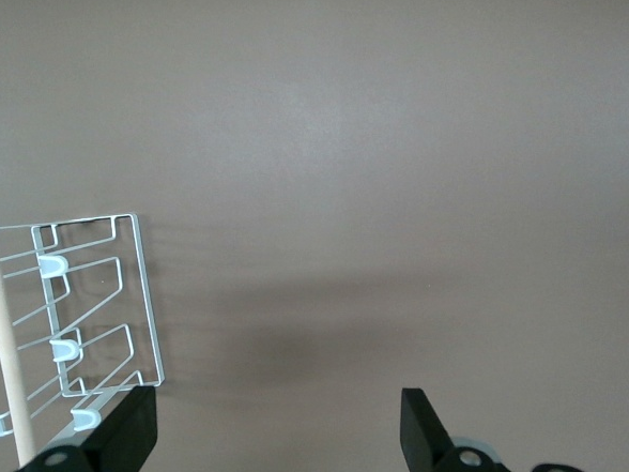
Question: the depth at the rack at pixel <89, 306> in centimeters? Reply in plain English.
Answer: Somewhere near 53.2 centimetres.

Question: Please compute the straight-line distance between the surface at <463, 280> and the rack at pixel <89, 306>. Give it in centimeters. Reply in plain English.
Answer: The distance is about 48.5 centimetres.

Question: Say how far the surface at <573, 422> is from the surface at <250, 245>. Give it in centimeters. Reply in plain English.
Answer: About 48.7 centimetres apart.

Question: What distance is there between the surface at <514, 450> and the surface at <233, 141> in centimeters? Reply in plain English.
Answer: My estimate is 54.7 centimetres.

